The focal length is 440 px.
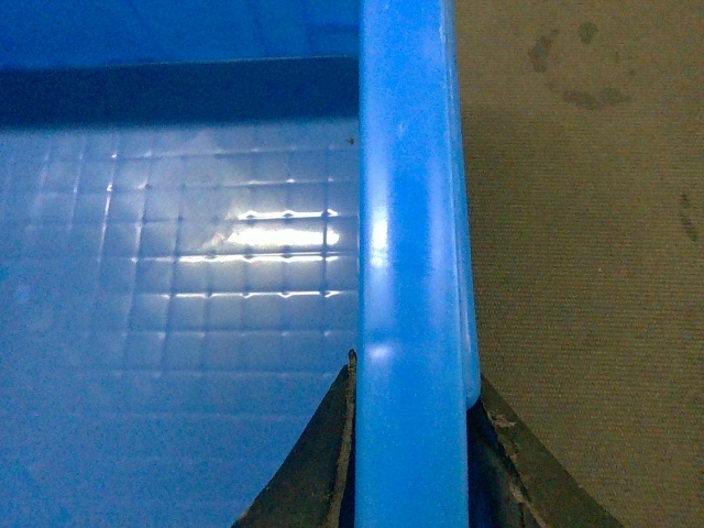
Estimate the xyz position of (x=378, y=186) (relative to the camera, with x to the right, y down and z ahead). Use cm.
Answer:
(0.3, -1.4, 7.4)

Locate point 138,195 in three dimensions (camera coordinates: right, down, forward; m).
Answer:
(-0.130, -0.045, 0.257)

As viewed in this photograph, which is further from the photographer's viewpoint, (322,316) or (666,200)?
(666,200)

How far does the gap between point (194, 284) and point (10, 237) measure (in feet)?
0.391

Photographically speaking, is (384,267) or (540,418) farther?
(540,418)

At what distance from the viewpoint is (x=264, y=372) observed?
0.222 m

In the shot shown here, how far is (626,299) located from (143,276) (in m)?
0.269

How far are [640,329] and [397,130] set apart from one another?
22.8 cm

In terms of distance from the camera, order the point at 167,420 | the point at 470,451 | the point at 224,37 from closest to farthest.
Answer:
the point at 470,451
the point at 167,420
the point at 224,37

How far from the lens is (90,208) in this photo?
0.841 feet

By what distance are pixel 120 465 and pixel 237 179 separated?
0.533ft

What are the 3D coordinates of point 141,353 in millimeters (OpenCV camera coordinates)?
(-115, 43, 230)

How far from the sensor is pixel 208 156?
262mm

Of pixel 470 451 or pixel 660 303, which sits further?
pixel 660 303

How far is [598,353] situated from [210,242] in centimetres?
22.1

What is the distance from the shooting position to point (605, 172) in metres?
0.268

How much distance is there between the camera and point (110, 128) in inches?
10.71

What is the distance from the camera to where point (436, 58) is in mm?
77

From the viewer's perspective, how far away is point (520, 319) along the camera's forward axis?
0.803ft

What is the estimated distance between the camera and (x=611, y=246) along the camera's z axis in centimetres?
25.3

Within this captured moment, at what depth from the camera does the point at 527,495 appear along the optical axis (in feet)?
0.223

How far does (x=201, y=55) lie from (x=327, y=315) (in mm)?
183

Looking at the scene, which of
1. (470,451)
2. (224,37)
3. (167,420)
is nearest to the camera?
(470,451)
